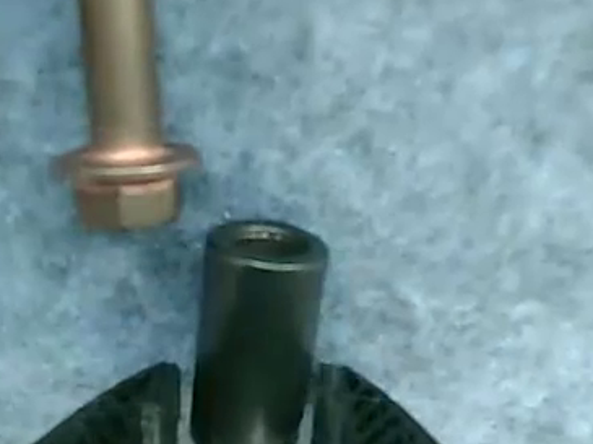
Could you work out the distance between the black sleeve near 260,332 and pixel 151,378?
2.1 cm.
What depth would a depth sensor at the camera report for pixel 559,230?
11.6 cm.
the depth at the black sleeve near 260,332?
10.1 cm.
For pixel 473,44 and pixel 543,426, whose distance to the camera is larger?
Pixel 543,426.
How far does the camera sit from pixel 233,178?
11.0 cm.
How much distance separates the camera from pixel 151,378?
11.0 cm.
